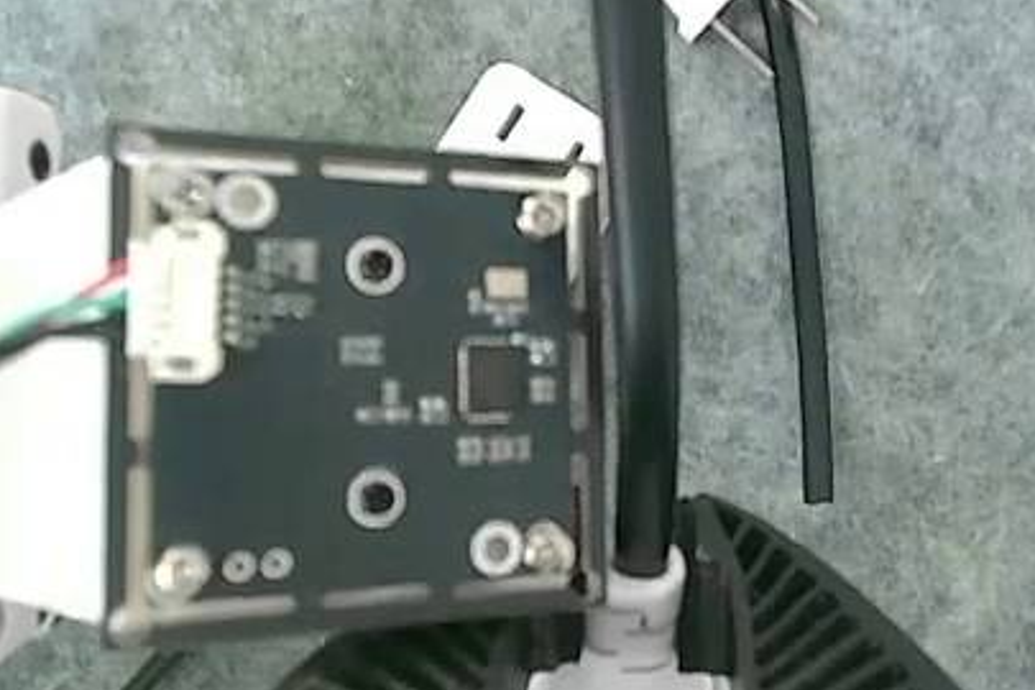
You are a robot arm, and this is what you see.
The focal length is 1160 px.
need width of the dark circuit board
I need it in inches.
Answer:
about 1.6 in
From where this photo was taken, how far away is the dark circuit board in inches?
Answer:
about 3.9 in
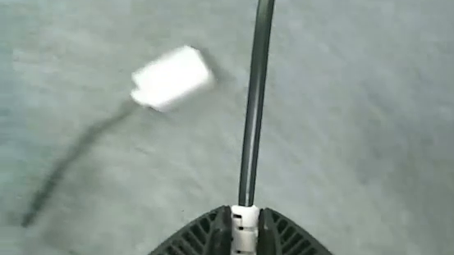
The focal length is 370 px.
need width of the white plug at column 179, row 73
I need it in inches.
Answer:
about 1.4 in
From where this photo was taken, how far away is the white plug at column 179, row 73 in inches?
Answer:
about 11.3 in
